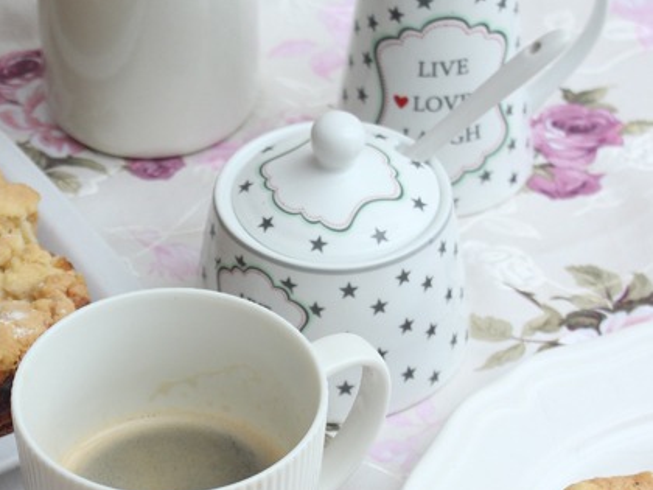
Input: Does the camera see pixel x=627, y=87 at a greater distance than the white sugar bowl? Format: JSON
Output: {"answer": true}
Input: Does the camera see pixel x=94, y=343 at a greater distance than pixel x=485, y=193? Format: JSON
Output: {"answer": false}
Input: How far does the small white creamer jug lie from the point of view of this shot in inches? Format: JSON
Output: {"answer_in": 33.9}
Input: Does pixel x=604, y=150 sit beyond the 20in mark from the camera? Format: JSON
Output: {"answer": true}
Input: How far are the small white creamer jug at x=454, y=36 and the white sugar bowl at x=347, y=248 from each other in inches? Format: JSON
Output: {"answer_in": 4.7}
